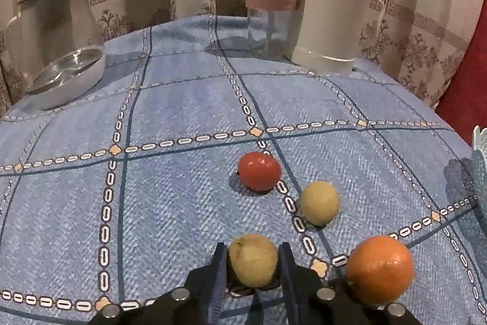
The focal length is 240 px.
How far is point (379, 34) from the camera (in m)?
0.459
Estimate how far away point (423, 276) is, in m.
0.125
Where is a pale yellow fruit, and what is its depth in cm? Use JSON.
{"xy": [254, 255], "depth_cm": 10.9}
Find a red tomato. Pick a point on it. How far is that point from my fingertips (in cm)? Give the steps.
Where the fingertips would meet: pixel (252, 250), depth ≈ 13.1 cm
Red tomato: pixel (258, 169), depth ≈ 15.1 cm
Forward = object depth − fingertip depth = 15.1 − 13.1 = 2.0 cm
Right of the fingertips ≈ 0.4 cm
Down from the fingertips ≈ -4.8 cm
Distance = √(forward² + right² + down²) = √(2.0² + 0.4² + (-4.8)²) = 5.2 cm
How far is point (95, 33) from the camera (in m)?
0.314
